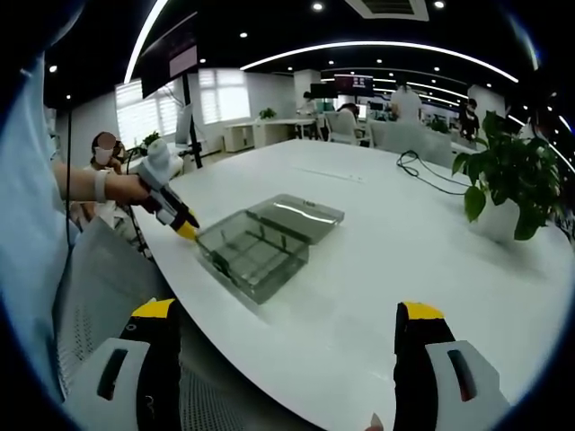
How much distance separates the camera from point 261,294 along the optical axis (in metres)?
0.226

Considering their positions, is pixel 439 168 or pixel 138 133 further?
pixel 138 133

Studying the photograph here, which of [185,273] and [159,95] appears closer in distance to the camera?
[185,273]

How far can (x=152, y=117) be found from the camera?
3176 millimetres

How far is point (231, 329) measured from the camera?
20.1cm

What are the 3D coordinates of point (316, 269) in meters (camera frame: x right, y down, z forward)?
(0.044, 0.077, 0.283)

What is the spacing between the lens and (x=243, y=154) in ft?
3.337

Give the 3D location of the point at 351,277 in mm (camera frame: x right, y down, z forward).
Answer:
(95, 86, 264)

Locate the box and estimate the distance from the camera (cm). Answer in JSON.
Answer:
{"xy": [256, 252], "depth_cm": 32.3}

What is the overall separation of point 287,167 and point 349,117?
1642mm

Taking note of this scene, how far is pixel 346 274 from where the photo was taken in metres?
0.270

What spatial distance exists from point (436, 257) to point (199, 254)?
1.458 ft

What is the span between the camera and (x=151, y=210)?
276 mm

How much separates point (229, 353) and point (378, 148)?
1.998m

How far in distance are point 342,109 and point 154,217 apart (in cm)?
226.3

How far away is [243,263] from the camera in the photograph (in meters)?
0.301

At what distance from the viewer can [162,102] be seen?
320.3cm

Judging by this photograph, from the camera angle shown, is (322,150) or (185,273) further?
(322,150)
